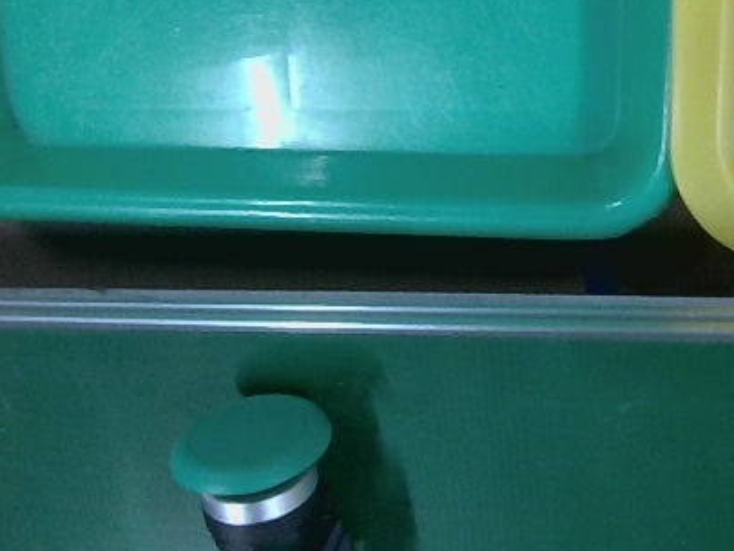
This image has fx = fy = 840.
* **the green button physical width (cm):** 3.9
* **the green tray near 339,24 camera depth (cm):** 26.3
